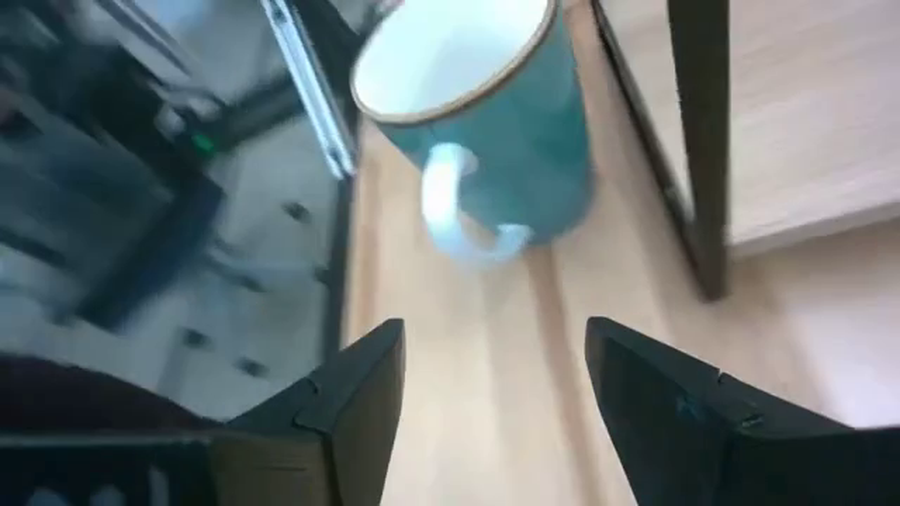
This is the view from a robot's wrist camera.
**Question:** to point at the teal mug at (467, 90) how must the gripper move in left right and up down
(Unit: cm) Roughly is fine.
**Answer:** left by 0 cm, up by 5 cm

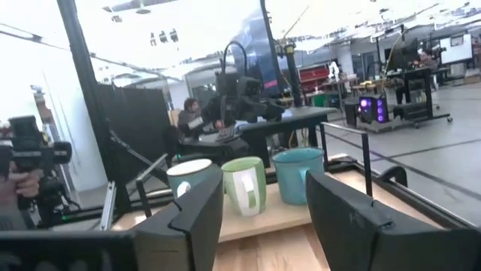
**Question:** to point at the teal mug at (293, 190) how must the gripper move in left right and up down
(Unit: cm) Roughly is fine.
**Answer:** right by 9 cm, down by 22 cm

